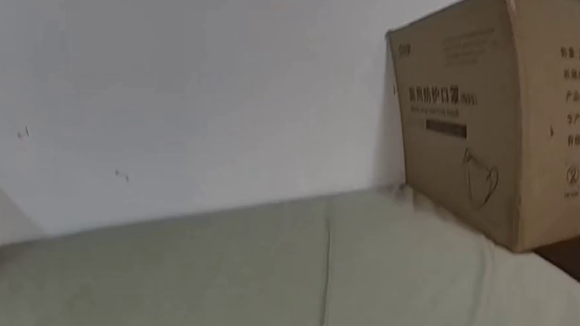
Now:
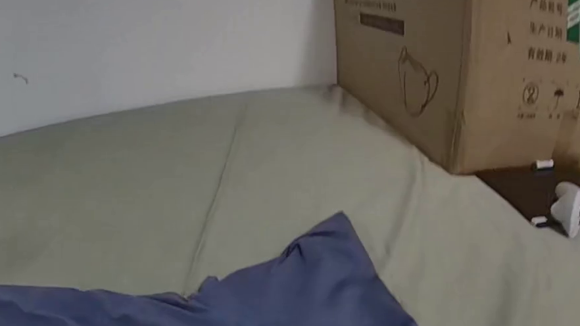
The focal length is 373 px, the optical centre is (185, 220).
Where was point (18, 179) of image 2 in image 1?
[133, 267]
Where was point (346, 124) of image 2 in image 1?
[421, 220]
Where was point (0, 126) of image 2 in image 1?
[99, 218]
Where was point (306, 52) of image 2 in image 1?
[379, 156]
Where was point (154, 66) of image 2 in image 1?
[246, 171]
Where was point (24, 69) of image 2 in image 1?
[126, 168]
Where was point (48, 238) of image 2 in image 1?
[183, 318]
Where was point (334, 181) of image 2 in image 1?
[421, 268]
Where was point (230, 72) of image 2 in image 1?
[313, 177]
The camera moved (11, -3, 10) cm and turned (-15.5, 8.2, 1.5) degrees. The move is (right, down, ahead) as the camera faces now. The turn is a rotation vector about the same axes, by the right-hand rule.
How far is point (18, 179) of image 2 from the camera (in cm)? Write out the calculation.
Same point in image 1: (133, 267)
Lens distortion: too large to triangulate
Depth by eye: about 73.5 cm
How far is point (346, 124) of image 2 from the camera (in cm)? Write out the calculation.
Same point in image 1: (421, 220)
Lens distortion: too large to triangulate
Depth by eye: about 71.3 cm
